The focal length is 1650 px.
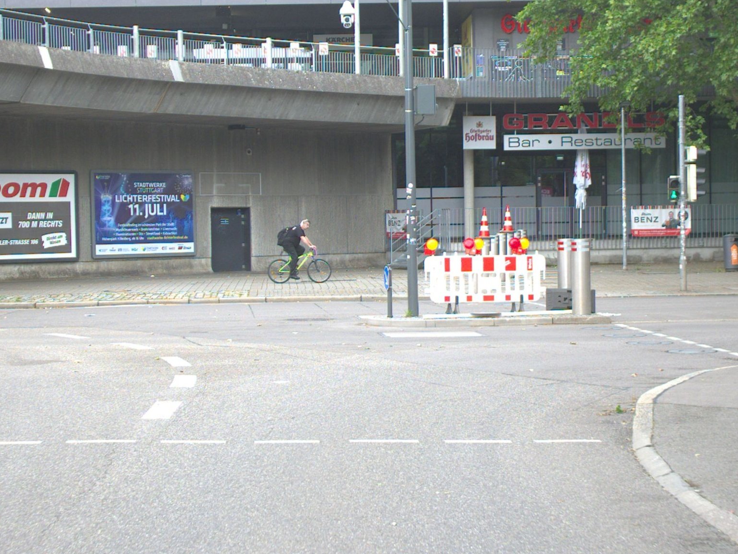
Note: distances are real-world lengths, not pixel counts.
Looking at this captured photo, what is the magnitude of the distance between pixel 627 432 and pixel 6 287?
33972mm

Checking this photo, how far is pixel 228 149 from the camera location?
5389cm

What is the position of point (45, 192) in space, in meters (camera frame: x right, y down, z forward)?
(-9.80, -2.53, 49.85)

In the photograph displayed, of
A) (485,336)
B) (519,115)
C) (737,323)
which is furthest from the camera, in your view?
(519,115)

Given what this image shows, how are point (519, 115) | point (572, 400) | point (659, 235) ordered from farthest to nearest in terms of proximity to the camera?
point (519, 115)
point (659, 235)
point (572, 400)

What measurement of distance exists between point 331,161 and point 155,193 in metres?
7.11

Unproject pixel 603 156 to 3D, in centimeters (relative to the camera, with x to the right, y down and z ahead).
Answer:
(805, -410, 5667)

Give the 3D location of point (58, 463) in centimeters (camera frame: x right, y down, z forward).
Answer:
(-213, 127, 1130)

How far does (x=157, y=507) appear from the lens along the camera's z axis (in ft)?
30.7

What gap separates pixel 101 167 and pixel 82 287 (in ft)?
24.2

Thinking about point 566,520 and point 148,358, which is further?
point 148,358

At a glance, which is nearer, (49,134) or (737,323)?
(737,323)

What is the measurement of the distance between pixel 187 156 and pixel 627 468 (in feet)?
140

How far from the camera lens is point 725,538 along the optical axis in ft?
28.0

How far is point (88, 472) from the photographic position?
1073 cm

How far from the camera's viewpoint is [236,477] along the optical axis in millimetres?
10676

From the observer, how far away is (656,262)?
180ft

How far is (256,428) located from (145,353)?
9.08 m

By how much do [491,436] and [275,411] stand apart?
253cm

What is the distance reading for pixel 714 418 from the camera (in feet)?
43.3

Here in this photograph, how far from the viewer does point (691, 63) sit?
1805 inches

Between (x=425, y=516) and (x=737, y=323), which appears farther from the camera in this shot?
(x=737, y=323)

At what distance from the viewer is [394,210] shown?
5808 cm
